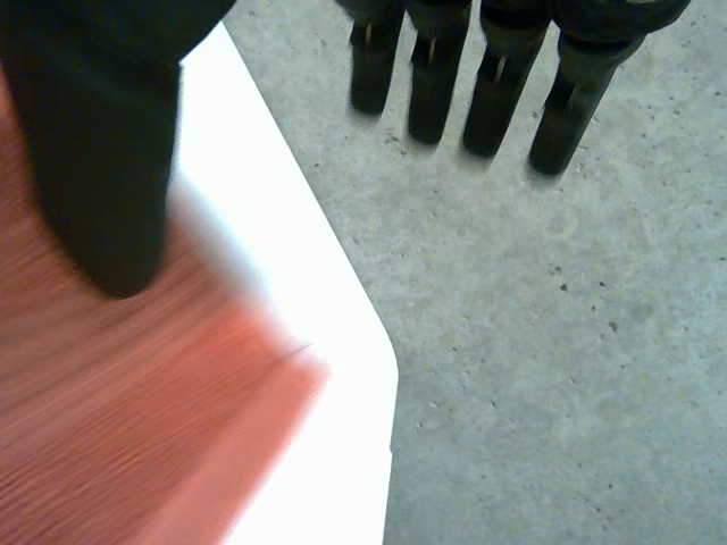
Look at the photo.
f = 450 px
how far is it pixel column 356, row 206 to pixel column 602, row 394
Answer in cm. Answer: approximately 37.2 cm
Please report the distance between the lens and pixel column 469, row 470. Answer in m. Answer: approximately 0.599 m
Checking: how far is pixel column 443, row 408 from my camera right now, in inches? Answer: approximately 22.6 in
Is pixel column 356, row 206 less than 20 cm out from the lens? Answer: no
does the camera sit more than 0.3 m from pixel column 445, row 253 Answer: yes
